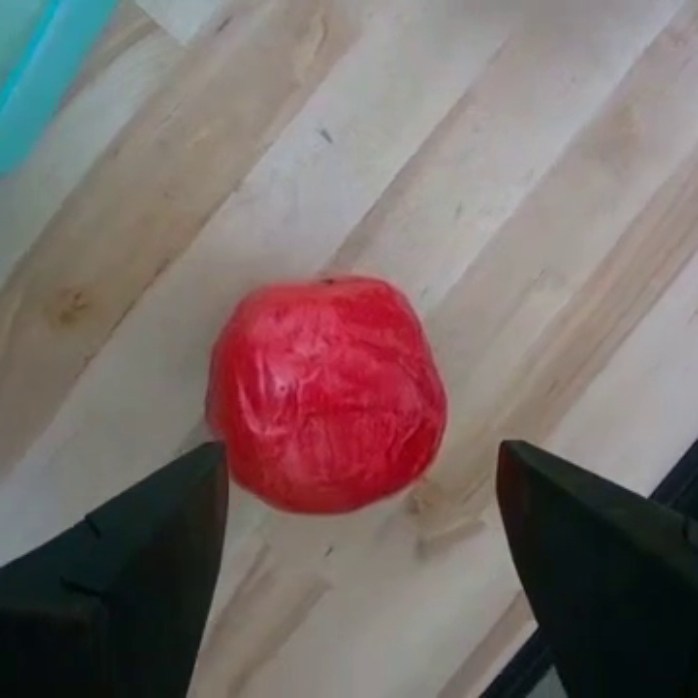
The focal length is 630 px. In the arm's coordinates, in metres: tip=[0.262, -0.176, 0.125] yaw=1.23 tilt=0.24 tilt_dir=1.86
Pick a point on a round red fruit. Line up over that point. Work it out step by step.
Round red fruit: pixel (326, 394)
Spot straight below the gripper: (303, 374)
Offset right in the image ≈ 0.007 m
Offset up in the image ≈ -0.005 m
Image right, in the arm's axes = (cos(yaw), sin(yaw)) = (cos(1.23), sin(1.23)) = (0.334, 0.942)
Image up, in the arm's axes = (-sin(yaw), cos(yaw)) = (-0.942, 0.334)
Move = offset right × image right + offset up × image up = 0.007 × (0.334, 0.942) + (-0.005) × (-0.942, 0.334) = (0.007, 0.005) m
New position = tip + move = (0.262, -0.176) + (0.007, 0.005) = (0.269, -0.171) m
Distance to move = √(0.007² + 0.005²) = 0.009 m
Already lined up (within 0.02 m)? 0.009 < 0.02, so yes
